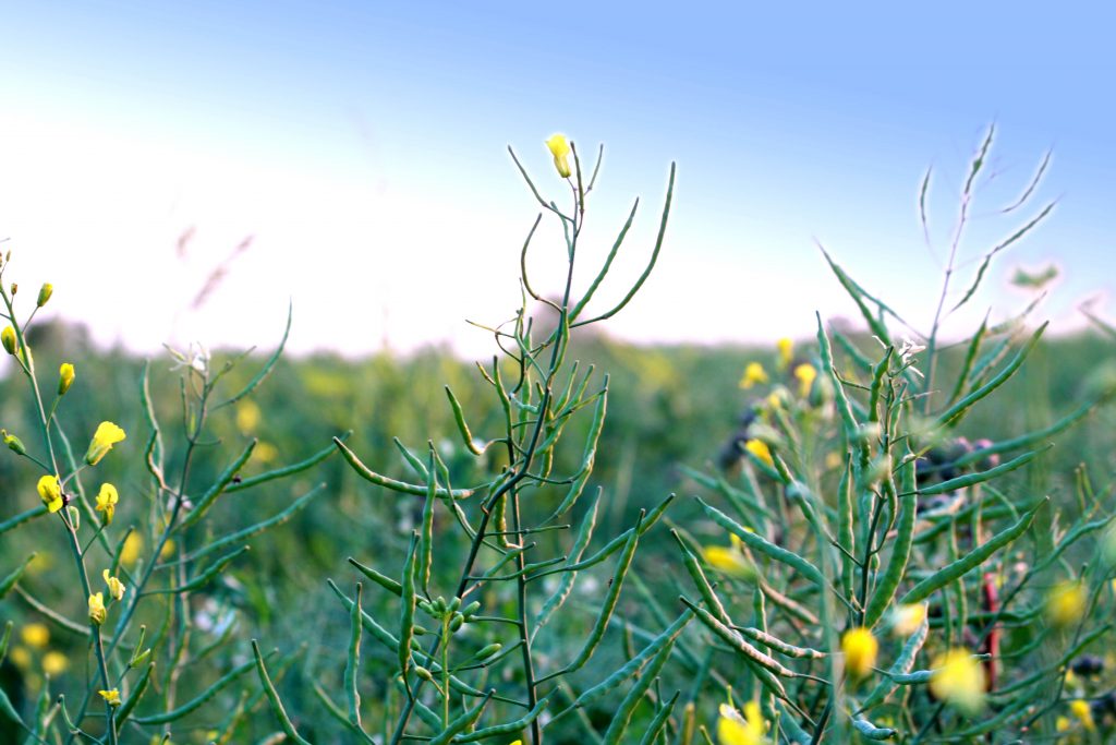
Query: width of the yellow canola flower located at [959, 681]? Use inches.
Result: approx. 0.6 in
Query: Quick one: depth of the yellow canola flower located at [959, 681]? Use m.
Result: approx. 0.325 m
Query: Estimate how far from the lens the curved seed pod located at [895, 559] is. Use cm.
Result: approx. 44.9 cm
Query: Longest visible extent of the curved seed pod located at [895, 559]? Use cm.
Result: approx. 6.0 cm
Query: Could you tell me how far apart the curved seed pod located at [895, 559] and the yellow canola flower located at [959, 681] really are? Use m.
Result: approx. 0.125 m
